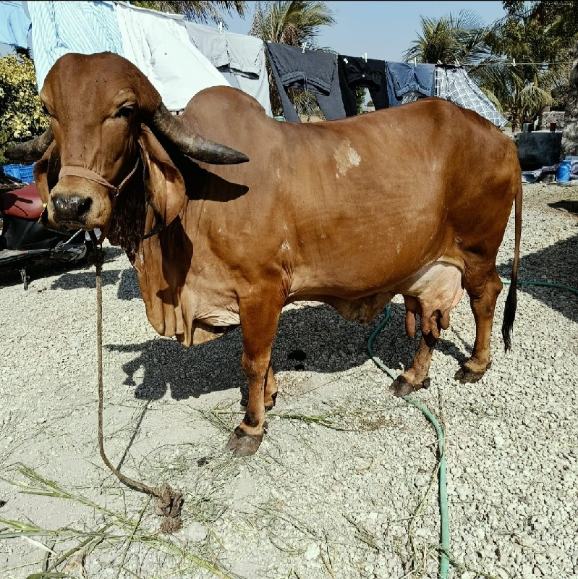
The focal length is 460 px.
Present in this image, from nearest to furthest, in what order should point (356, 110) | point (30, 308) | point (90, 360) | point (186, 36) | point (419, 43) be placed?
point (90, 360)
point (30, 308)
point (186, 36)
point (356, 110)
point (419, 43)

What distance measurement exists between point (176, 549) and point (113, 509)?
499 mm

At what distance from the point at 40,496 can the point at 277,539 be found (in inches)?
56.6

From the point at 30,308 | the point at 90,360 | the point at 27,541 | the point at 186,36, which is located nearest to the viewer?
the point at 27,541

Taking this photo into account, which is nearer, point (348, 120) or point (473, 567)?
point (473, 567)

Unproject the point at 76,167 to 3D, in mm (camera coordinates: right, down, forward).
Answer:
(-882, -506, 1929)

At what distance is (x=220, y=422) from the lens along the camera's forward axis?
3.41m

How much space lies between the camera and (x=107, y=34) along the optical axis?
647 centimetres

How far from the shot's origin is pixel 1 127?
27.1 feet

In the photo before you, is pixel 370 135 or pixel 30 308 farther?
pixel 30 308

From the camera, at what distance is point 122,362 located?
4297 mm

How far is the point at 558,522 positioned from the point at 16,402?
12.6ft

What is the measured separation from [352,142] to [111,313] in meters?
3.83

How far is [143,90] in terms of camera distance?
2131mm

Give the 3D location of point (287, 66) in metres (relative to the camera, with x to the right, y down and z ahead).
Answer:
(-0.02, -3.70, 7.70)

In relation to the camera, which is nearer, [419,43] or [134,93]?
[134,93]

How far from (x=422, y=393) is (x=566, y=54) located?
21.6m

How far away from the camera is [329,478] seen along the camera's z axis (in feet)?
9.34

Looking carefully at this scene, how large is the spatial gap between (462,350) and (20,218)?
5.99 meters

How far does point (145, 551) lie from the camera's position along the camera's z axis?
2.38 metres

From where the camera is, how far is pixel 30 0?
6051mm

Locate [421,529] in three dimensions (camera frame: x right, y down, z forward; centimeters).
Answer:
(71, 128, 248)

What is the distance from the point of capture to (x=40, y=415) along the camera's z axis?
11.6 ft
